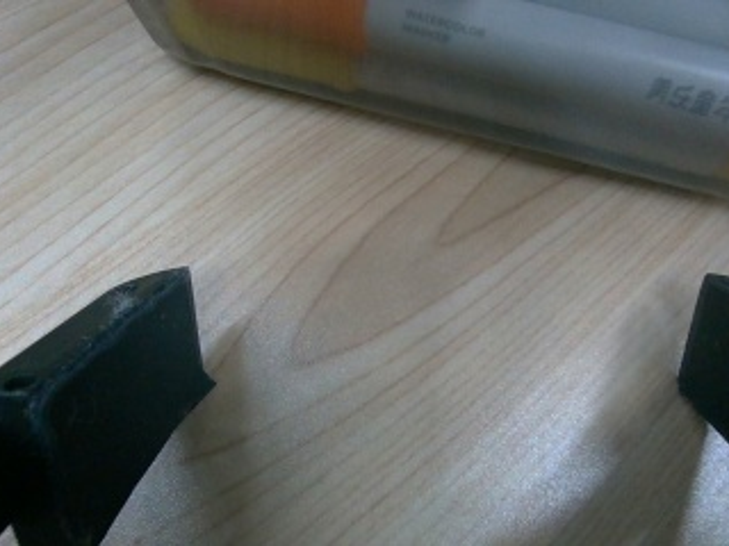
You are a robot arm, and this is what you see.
Distance of the spot at pixel [185, 169] from the lens? (Unit: metres)
0.122 m
distance camera the spot at pixel [78, 119]
(Unit: metres)
0.129 m
Find the depth of the spot at pixel [479, 112]. (Unit: metres)
0.111 m
distance camera the spot at pixel [231, 506]
(Unit: metres)
0.091 m
I'm wondering how far the spot at pixel [231, 506] is from the spot at pixel [424, 83]. (Unit: metres)
0.094 m
What is the distance between the camera and the spot at pixel [424, 83]? (Unit: metres)
0.109 m
